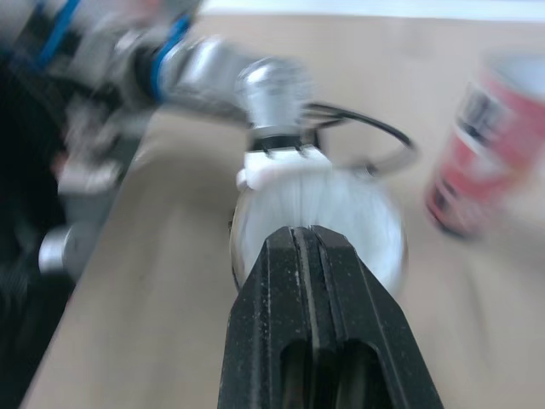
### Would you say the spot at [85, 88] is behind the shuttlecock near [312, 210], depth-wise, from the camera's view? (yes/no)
yes

